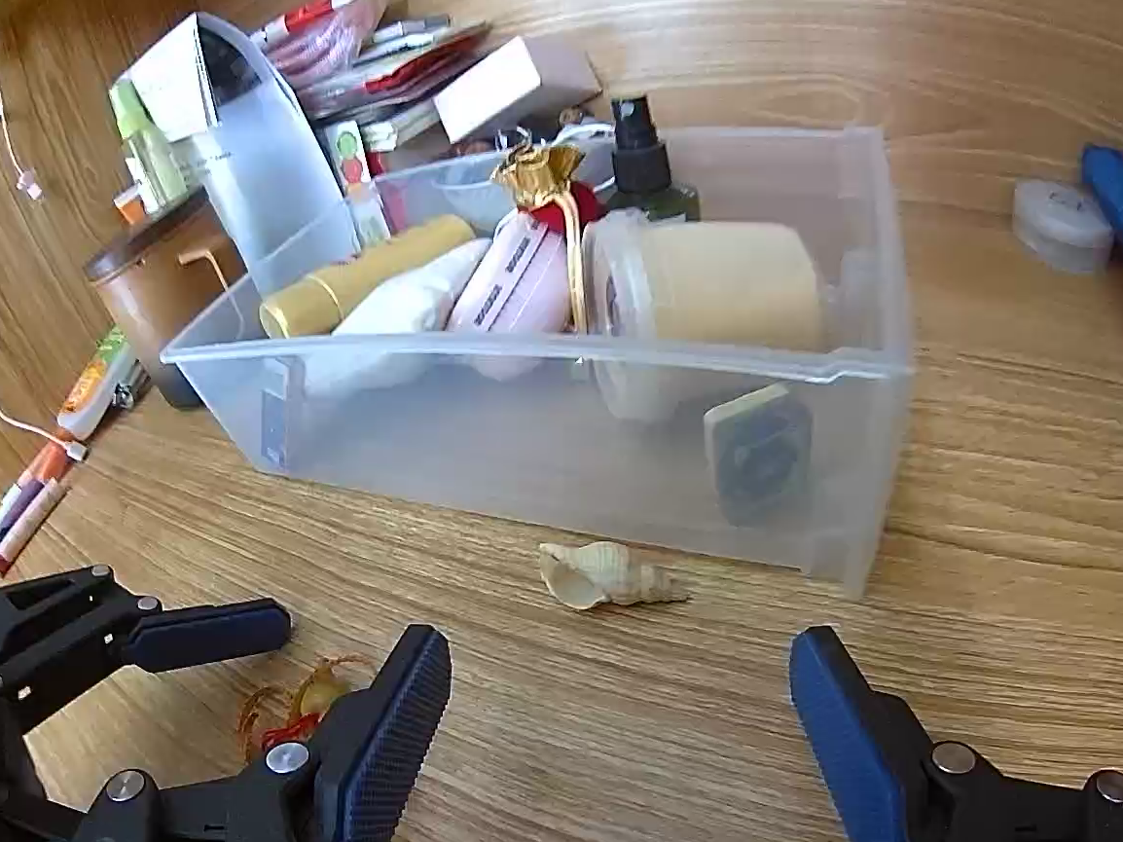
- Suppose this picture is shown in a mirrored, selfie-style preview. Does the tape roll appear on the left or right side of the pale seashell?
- Left
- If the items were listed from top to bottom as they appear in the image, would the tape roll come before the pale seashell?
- Yes
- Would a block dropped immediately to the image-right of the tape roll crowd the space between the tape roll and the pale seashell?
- No
